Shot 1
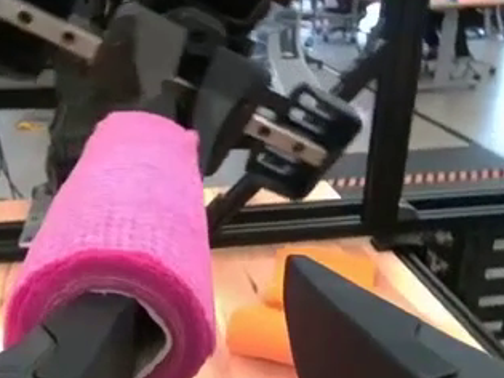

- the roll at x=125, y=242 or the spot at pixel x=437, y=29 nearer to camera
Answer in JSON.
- {"estimate": "roll at x=125, y=242"}
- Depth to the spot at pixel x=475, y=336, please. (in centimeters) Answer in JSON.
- {"estimate_cm": 51.5}
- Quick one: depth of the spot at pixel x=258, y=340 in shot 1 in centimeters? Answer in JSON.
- {"estimate_cm": 45.9}
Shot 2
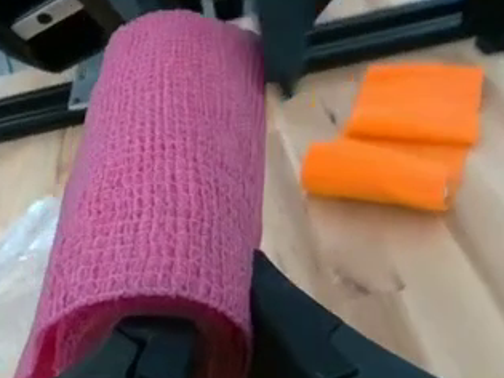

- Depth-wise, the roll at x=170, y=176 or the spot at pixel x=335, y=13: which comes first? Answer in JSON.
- {"estimate": "roll at x=170, y=176"}
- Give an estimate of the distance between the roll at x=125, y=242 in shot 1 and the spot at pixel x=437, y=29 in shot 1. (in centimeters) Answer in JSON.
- {"estimate_cm": 453.8}
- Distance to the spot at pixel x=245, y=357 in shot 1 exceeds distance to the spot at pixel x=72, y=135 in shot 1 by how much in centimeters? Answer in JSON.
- {"estimate_cm": 21.5}
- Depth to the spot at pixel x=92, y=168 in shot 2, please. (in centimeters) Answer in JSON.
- {"estimate_cm": 9.8}
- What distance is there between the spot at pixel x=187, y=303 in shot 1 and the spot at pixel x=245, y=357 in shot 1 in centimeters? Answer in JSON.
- {"estimate_cm": 39.8}
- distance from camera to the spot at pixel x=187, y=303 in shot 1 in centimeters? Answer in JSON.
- {"estimate_cm": 9.1}
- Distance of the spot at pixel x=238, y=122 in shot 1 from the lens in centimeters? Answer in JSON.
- {"estimate_cm": 25.2}
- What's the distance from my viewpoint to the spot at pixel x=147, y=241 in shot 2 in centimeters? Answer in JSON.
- {"estimate_cm": 8.3}
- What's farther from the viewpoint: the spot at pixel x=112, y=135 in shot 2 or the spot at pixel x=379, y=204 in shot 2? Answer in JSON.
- {"estimate": "spot at pixel x=379, y=204 in shot 2"}
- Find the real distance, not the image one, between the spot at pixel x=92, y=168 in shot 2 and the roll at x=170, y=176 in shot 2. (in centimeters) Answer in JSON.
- {"estimate_cm": 1.7}
